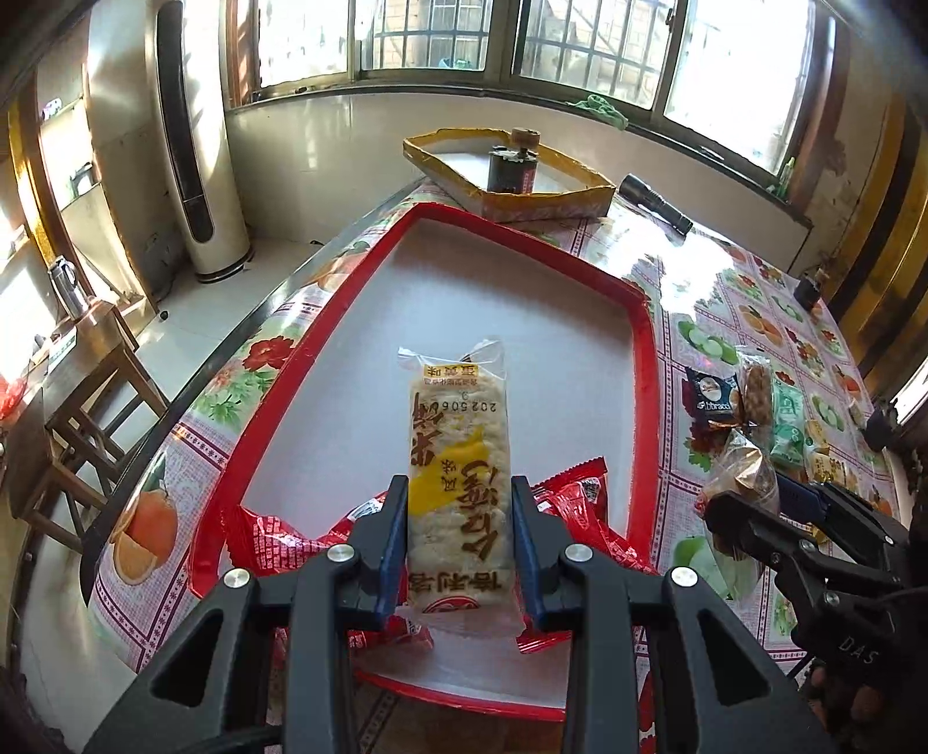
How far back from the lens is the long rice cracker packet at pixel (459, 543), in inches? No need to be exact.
4
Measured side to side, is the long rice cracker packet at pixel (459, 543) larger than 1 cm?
yep
